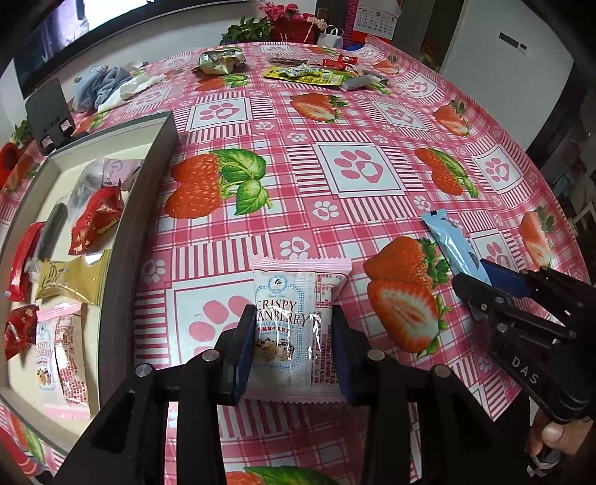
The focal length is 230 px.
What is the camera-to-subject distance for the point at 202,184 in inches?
6.59

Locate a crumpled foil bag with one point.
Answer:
(220, 62)

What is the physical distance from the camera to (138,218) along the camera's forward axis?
0.13m

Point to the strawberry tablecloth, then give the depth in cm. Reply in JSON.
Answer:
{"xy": [358, 168], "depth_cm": 19.1}

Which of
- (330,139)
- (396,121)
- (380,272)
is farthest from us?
(396,121)

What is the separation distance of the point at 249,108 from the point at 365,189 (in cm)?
17.1

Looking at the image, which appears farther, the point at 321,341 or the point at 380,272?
the point at 380,272

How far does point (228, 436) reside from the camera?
92mm

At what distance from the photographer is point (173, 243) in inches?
5.62

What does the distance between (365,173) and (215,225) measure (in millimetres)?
136

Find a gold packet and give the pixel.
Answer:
(71,282)

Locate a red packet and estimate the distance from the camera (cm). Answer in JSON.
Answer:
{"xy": [97, 218], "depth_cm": 11.8}

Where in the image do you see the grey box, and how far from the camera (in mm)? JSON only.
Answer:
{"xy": [140, 209], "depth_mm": 131}

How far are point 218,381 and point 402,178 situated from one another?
0.709 feet

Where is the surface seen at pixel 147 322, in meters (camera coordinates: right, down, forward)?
(-0.090, 0.042, 0.117)

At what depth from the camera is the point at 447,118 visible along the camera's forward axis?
279 mm

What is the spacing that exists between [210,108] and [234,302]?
241mm

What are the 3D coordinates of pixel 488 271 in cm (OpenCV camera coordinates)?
(15.8, 1.3, 13.4)

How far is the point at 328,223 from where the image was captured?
0.16 metres

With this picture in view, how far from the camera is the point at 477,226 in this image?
0.590 feet

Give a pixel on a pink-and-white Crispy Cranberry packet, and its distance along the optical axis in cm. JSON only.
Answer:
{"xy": [294, 299], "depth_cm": 10.9}

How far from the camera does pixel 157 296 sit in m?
0.12

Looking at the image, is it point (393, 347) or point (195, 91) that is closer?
point (393, 347)
